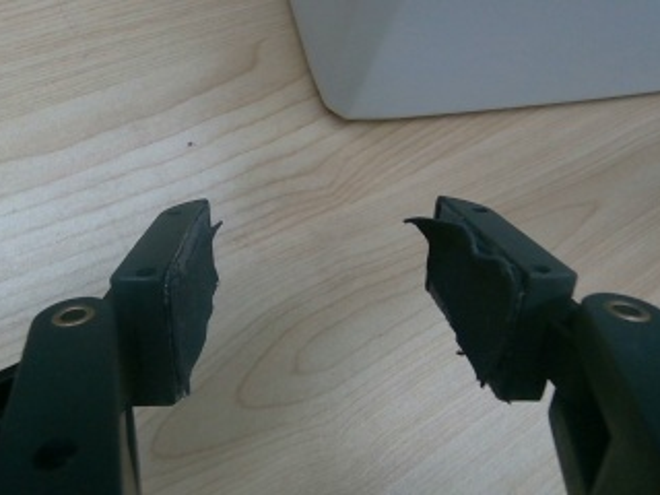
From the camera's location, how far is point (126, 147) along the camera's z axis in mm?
162

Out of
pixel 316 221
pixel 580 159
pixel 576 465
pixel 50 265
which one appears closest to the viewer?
pixel 576 465

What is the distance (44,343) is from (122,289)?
15 mm

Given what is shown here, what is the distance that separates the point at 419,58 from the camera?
0.512ft

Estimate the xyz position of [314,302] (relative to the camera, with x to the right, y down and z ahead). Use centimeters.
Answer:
(-0.6, 2.0, 16.0)

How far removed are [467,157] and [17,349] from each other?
185 millimetres

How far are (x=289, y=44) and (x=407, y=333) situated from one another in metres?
0.134

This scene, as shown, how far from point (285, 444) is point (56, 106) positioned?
14.9 cm

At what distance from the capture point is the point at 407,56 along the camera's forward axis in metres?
0.153

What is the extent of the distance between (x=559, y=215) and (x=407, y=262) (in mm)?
76

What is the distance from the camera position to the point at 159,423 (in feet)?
0.441

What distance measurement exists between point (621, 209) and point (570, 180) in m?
0.026

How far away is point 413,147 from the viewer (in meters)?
0.194

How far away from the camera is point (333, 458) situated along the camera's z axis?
144 mm

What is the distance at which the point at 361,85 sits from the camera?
162mm

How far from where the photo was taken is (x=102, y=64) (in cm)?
17.1

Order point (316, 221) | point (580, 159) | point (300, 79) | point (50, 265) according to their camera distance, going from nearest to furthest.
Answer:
point (50, 265)
point (316, 221)
point (300, 79)
point (580, 159)

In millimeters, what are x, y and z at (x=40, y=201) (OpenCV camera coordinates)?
(-102, -16, 148)

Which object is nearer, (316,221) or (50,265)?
(50,265)

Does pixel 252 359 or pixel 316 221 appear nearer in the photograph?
pixel 252 359

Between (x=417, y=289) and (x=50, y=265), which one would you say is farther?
(x=417, y=289)

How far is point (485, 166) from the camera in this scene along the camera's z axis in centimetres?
20.0

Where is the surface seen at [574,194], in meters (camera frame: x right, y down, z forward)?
(0.107, -0.023, 0.206)
